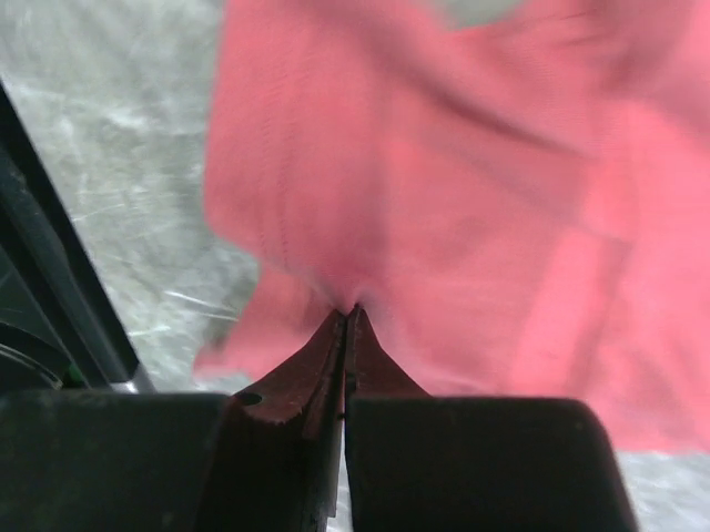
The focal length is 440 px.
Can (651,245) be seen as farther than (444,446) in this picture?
Yes

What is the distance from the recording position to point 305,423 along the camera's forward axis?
0.049 m

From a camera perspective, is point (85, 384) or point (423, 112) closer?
point (423, 112)

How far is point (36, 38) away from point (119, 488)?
0.423ft

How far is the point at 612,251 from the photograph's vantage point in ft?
0.496

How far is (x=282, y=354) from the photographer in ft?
0.580

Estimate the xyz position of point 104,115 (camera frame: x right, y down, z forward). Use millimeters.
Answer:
(-74, -42, 124)

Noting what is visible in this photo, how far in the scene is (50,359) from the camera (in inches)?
6.53

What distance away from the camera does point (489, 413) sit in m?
0.033

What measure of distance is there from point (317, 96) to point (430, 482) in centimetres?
11.1

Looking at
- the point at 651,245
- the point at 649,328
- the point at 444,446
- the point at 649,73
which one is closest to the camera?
the point at 444,446

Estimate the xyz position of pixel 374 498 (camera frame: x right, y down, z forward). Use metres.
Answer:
(0.001, 0.016, 0.029)

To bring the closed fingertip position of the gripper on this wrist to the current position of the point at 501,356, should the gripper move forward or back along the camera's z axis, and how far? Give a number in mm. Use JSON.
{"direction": "forward", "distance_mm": 34}

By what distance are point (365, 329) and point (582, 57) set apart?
9.2 centimetres

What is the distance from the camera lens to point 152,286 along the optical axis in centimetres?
16.3

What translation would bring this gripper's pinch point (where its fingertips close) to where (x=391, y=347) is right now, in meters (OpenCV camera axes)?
(0.017, 0.016, 0.030)

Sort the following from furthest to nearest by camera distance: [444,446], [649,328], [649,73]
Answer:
[649,328]
[649,73]
[444,446]

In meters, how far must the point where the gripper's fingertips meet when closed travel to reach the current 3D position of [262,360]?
0.053

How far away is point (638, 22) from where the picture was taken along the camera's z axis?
0.107m

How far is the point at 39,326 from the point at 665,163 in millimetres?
222

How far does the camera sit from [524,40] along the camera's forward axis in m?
0.111

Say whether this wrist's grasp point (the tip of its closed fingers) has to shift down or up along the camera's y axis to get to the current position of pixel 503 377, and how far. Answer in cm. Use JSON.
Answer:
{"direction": "down", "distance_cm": 3.1}

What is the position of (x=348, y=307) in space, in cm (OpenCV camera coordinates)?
(-0.5, 1.6, 16.3)

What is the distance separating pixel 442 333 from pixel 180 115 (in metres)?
0.121

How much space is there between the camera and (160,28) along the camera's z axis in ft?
0.360

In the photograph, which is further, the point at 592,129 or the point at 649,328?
the point at 649,328

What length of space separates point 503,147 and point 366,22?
53mm
